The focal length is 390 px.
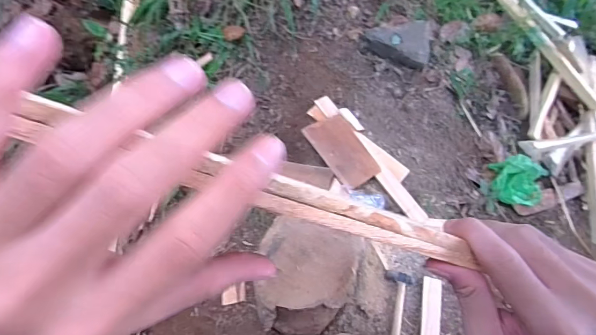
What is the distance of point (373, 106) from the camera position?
1.013 metres

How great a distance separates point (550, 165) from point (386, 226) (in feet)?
3.968

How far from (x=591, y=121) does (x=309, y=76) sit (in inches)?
40.71

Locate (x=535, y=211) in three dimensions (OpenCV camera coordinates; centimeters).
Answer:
(70.2, 13.1, 107.2)

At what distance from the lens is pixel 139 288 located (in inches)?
5.09

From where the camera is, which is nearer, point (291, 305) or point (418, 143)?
point (291, 305)

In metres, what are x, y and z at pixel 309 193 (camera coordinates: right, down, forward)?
(0.006, 0.013, 0.184)

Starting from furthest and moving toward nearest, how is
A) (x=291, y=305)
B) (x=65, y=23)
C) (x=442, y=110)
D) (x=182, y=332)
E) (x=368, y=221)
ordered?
(x=65, y=23) > (x=442, y=110) > (x=182, y=332) > (x=291, y=305) > (x=368, y=221)

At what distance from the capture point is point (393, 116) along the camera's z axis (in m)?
1.010

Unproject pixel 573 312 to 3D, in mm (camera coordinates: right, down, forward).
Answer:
(138, 73, 178)

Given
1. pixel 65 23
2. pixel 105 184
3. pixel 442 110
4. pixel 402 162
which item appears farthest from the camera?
pixel 65 23

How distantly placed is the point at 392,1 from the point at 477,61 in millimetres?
328

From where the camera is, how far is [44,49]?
0.129 metres

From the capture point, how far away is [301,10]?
42.82 inches

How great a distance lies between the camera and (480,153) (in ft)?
3.761

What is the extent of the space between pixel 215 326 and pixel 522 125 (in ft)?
3.555

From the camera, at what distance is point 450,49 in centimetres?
113.3

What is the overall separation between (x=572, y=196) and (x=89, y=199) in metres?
1.420

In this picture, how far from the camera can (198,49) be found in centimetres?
110.3

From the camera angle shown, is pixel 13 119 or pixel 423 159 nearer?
pixel 13 119

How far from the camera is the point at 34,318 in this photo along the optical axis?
0.401ft

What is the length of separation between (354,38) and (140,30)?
23.17 inches

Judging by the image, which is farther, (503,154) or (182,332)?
(503,154)
